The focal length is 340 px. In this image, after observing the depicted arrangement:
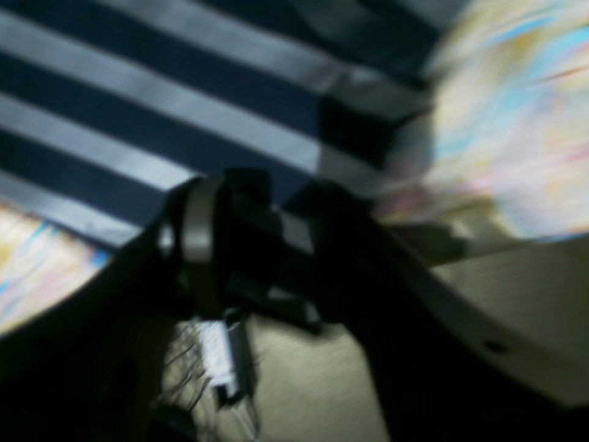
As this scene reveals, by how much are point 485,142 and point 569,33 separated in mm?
48

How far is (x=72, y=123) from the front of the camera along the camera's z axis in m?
0.125

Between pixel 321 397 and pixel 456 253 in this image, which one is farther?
pixel 321 397

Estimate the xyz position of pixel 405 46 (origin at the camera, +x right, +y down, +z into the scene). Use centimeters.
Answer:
(4.1, -6.5, 12.9)

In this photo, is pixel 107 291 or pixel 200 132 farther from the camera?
pixel 200 132

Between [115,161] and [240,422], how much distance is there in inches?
37.29

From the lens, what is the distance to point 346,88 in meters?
0.128

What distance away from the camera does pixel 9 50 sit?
0.120 metres

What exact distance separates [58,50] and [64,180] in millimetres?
50

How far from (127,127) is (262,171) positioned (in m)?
0.056

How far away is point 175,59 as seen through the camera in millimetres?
124

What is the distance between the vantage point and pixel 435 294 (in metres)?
0.069

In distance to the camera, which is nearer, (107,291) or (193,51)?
(107,291)

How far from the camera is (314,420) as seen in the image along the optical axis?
3.007 ft

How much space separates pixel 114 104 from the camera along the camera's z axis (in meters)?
0.125

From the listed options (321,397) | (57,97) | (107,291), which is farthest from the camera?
(321,397)

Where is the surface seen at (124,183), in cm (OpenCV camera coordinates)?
(-6.8, -1.5, 12.9)

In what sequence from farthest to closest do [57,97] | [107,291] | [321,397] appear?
[321,397] → [57,97] → [107,291]

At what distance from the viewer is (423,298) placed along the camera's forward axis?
0.068m

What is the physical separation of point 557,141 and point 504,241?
0.138ft

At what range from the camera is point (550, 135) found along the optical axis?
0.445 feet

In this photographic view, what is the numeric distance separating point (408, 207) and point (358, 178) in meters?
0.023

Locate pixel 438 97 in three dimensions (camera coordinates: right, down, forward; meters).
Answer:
(0.054, -0.046, 0.132)
